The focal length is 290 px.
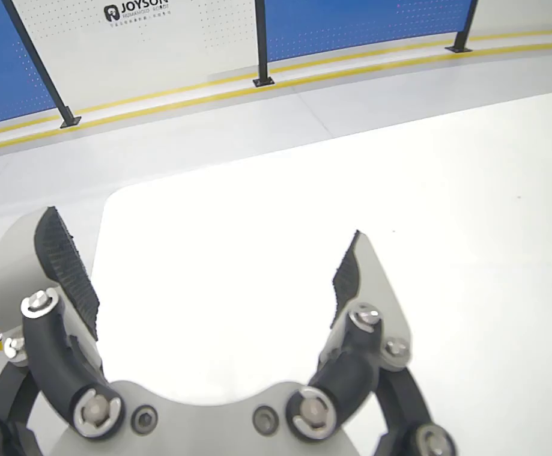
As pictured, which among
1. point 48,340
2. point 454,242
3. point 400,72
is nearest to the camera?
point 48,340

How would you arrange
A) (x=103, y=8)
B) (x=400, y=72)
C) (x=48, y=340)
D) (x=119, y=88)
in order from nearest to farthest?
(x=48, y=340) < (x=103, y=8) < (x=119, y=88) < (x=400, y=72)

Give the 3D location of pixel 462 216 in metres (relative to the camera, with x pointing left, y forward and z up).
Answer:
(-0.172, 0.300, 0.011)

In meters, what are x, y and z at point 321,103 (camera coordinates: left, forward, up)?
(-0.276, 1.825, 0.764)

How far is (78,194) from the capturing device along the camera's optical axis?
1392 mm

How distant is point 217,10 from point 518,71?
1.96 m

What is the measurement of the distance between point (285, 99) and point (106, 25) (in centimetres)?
124.3

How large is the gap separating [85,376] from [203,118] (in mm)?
1960

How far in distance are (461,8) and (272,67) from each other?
1329mm

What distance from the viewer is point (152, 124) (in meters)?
1.82

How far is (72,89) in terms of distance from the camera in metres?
1.77

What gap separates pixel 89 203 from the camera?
52.88 inches

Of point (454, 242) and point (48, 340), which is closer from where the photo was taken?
point (48, 340)

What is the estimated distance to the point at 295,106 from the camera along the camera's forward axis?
1.83 meters

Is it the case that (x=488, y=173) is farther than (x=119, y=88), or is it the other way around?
(x=119, y=88)

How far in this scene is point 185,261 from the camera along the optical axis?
26.6 cm

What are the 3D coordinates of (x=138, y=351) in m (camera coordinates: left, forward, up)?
(0.104, 0.206, -0.096)

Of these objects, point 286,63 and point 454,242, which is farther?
point 286,63

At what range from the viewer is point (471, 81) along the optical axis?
76.65 inches

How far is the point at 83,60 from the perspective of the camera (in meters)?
1.66

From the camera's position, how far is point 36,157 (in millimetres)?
1671

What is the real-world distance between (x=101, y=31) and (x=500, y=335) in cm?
227.0

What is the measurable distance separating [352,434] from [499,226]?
8.87 inches
